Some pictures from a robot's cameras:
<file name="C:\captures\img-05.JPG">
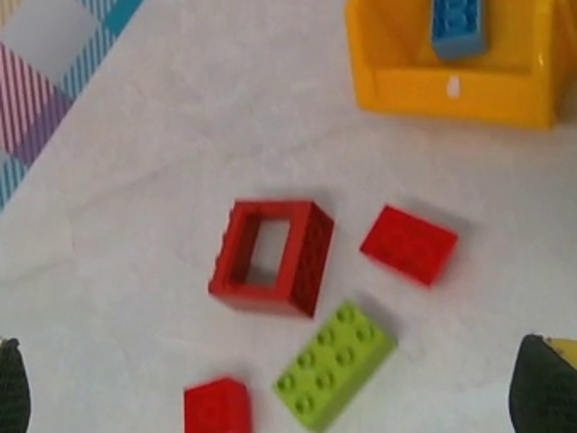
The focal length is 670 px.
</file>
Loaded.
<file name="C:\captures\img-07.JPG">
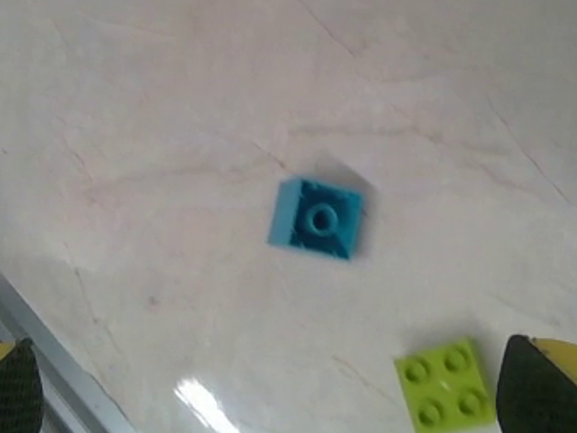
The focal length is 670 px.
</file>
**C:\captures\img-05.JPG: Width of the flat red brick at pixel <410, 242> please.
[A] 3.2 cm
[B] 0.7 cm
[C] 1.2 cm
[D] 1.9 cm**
[A]

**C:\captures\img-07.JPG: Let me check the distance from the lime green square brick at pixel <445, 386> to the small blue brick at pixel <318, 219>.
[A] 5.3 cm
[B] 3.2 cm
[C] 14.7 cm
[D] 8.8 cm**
[D]

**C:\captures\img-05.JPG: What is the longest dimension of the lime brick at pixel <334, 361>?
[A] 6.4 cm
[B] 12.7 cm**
[A]

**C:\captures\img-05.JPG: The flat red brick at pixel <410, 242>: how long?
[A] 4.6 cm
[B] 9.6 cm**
[A]

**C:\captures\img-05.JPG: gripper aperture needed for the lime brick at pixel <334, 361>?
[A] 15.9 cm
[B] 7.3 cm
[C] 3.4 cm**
[C]

